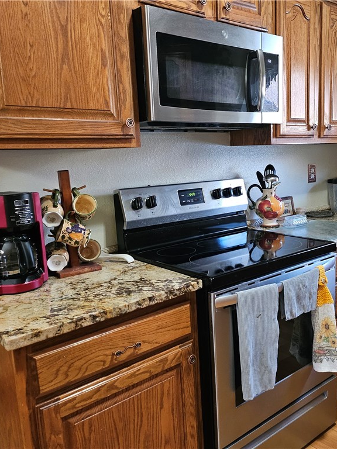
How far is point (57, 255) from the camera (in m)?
1.575
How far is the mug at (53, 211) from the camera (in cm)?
158.8
